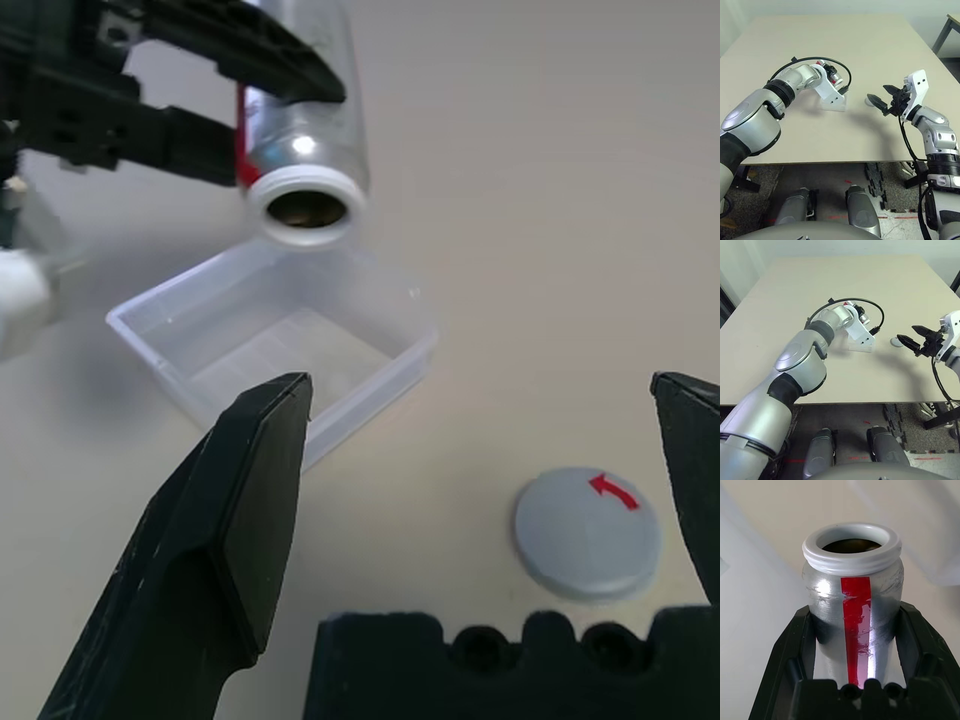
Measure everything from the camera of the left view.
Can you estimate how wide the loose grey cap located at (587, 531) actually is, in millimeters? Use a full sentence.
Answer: In reality, the loose grey cap located at (587, 531) is 50 millimeters wide.
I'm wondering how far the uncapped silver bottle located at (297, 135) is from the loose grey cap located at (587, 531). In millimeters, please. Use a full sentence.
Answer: The real-world distance between the loose grey cap located at (587, 531) and the uncapped silver bottle located at (297, 135) is approximately 177 millimeters.
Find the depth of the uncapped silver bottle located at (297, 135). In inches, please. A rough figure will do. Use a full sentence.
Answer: The z-distance from the camera to the uncapped silver bottle located at (297, 135) is 9 inches.
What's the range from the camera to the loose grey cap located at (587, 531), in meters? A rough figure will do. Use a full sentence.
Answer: Seen from the camera, the loose grey cap located at (587, 531) lies at a depth of 0.20 meters.
